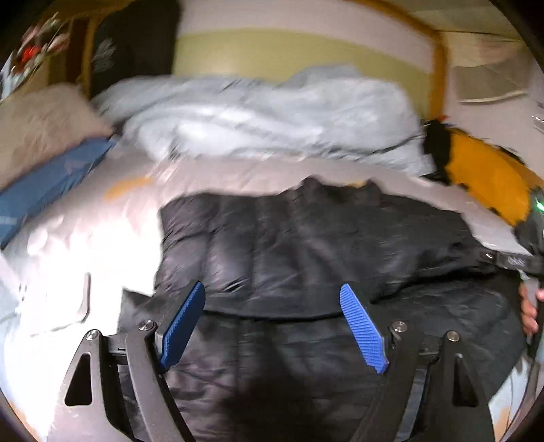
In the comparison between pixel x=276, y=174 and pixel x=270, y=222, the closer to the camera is pixel x=270, y=222.
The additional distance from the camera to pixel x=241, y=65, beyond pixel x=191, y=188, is 12 inches.
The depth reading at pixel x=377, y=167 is 23 inches.
